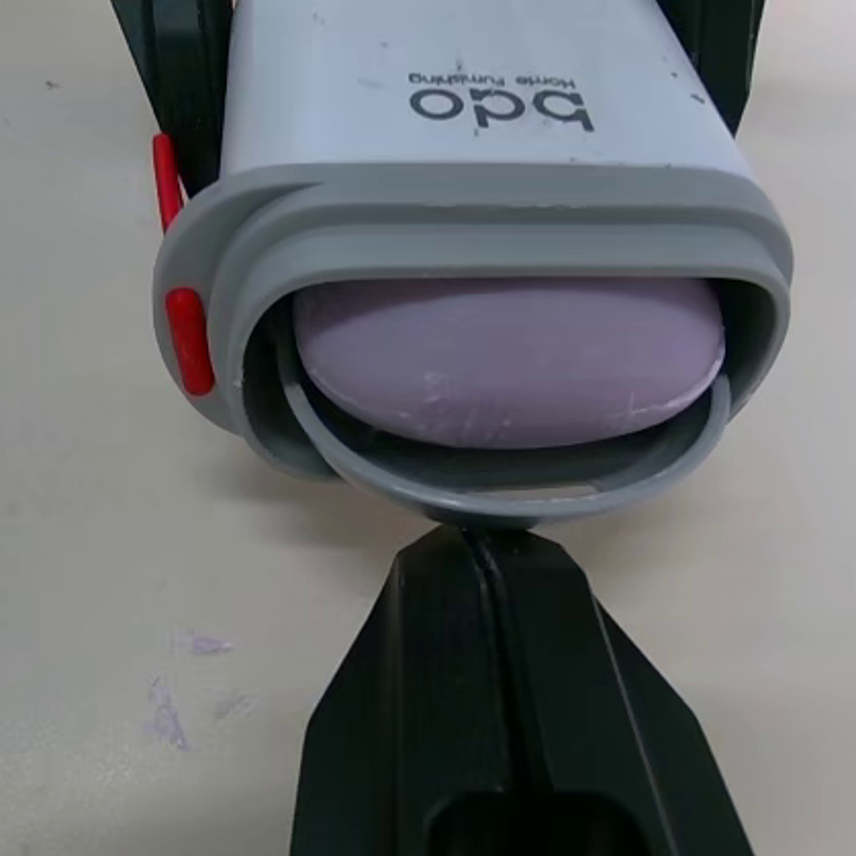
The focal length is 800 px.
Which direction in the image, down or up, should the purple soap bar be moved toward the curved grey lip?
down
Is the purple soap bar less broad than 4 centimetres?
yes
